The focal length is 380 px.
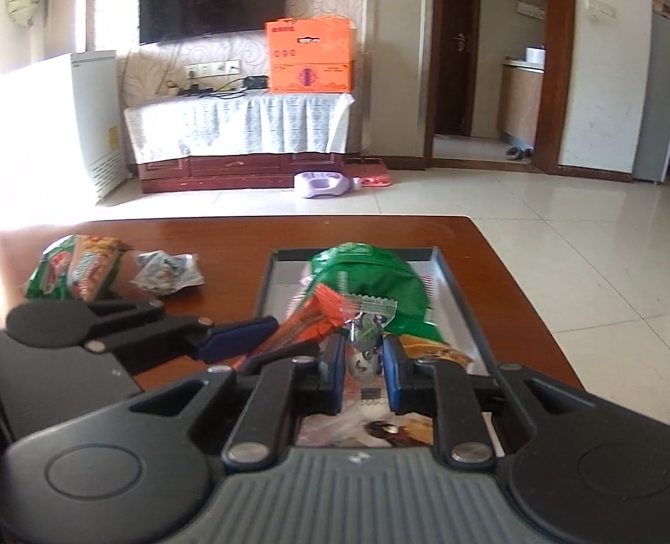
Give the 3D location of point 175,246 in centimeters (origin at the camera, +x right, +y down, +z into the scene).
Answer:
(-21.1, -3.2, 47.3)

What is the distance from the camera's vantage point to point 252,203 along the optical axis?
180.1 centimetres

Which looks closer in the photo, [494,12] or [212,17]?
[212,17]

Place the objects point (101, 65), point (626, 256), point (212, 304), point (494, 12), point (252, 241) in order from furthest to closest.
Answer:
point (494, 12) → point (101, 65) → point (626, 256) → point (252, 241) → point (212, 304)

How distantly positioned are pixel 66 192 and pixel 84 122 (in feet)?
1.333

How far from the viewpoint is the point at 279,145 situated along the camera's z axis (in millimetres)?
1853

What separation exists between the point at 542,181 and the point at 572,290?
4.361 feet

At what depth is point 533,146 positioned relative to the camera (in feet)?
8.559

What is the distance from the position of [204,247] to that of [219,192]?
5.210 ft

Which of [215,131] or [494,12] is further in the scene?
[494,12]

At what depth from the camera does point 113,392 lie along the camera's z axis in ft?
0.367

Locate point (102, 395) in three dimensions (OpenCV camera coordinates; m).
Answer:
(-0.081, 0.043, 0.109)

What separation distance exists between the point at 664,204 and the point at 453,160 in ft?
5.607

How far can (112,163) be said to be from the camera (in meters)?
2.009

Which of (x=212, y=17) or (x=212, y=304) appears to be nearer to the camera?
(x=212, y=304)

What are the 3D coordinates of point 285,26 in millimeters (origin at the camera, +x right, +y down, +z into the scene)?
(-252, -1145, 1518)

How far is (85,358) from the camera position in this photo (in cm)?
12.1

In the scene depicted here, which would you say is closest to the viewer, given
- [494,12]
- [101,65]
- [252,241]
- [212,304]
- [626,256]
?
[212,304]

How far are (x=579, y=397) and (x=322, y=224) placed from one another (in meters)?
0.471

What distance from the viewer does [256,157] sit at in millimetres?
1900

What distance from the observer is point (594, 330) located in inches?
38.84

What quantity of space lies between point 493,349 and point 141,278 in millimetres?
347

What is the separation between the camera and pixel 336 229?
0.511m
